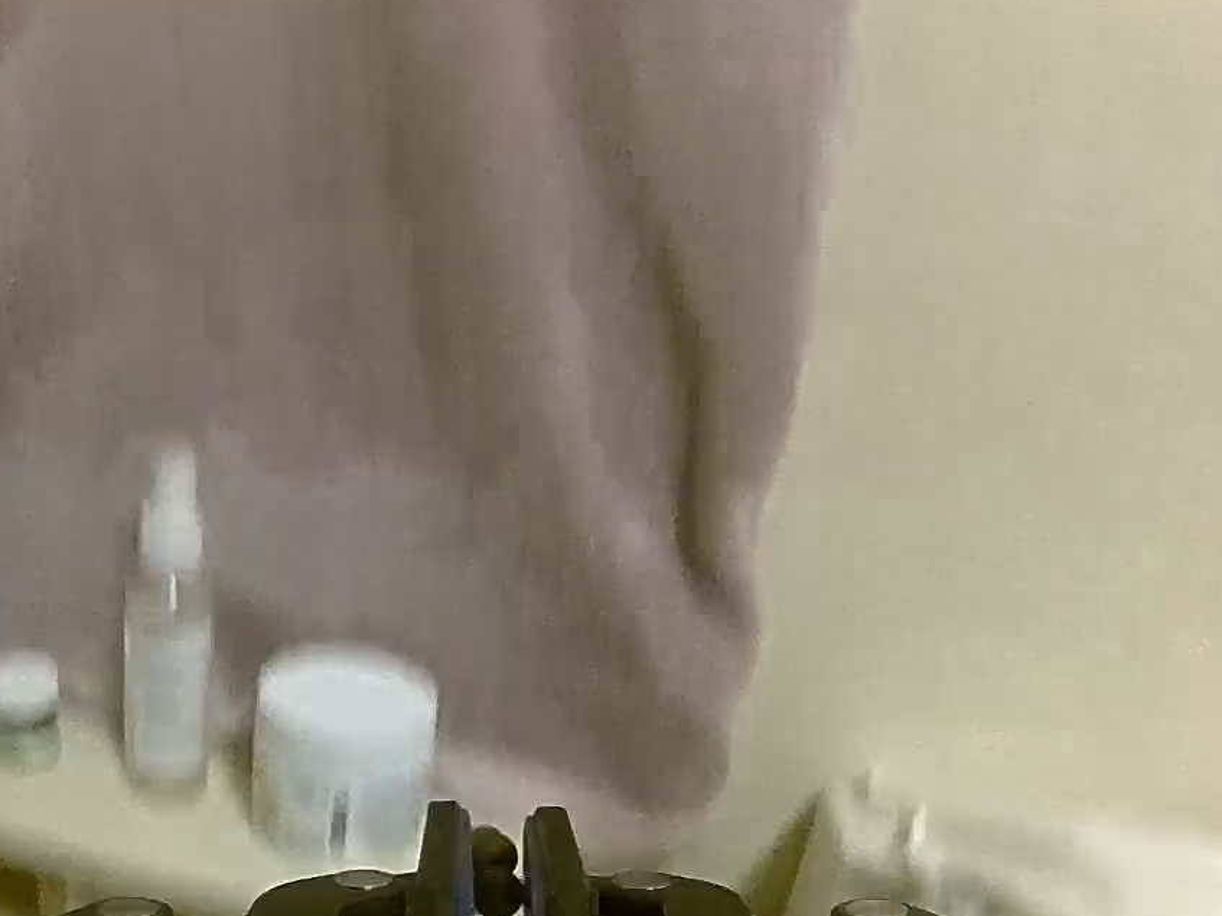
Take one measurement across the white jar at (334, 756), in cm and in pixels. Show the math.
True span ~ 6.1 cm
Opposite edges: (254, 751), (431, 764)
Span in the image = sqrt((431 - 254)**2 + (764 - 751)**2) = 177 px
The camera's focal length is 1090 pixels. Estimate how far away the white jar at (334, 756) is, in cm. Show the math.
Distance = focal length * true span / span in the image = 1090 * 6.1 / 177 = 37.6 cm
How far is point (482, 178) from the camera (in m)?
0.34
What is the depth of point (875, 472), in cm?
40.3
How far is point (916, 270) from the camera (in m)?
0.38
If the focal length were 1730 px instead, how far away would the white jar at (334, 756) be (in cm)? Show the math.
Distance = focal length * true span / span in the image = 1730 * 6.1 / 177 = 59.6 cm
